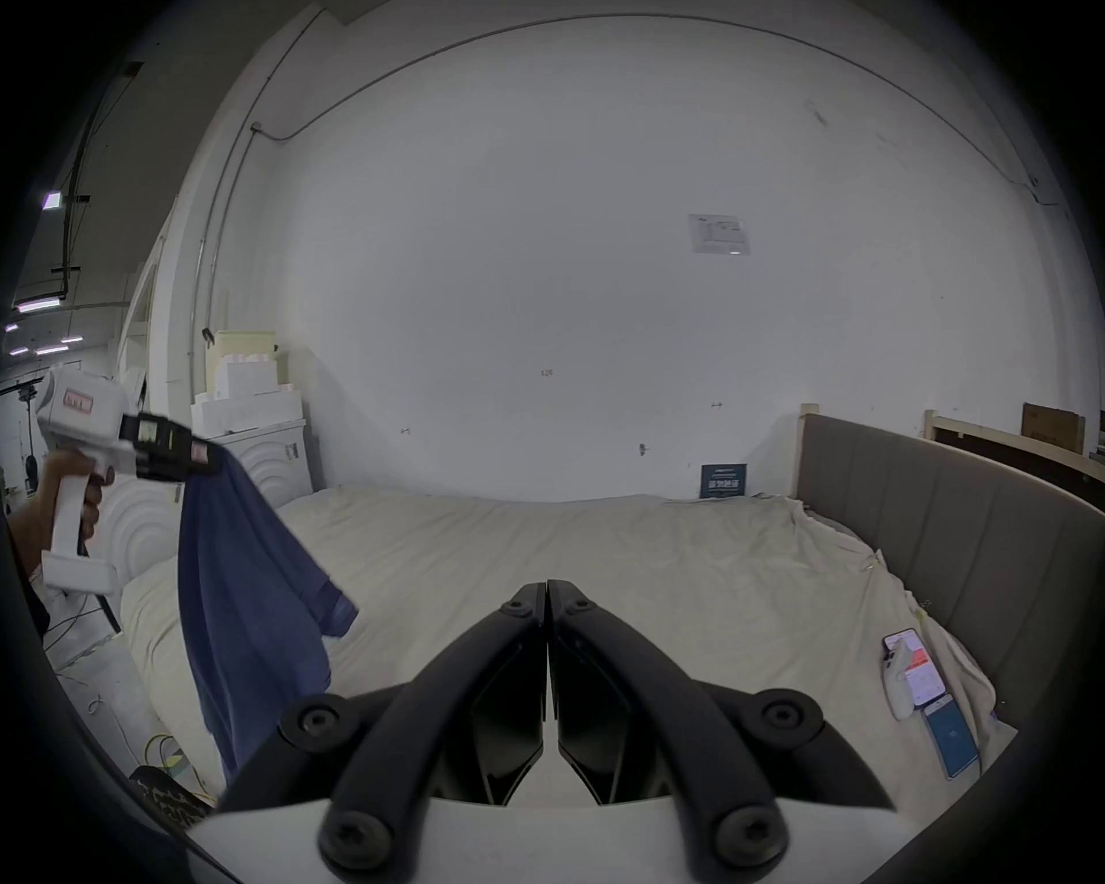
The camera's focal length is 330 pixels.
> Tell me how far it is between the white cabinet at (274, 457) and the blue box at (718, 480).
Around 74.7 inches, point to point.
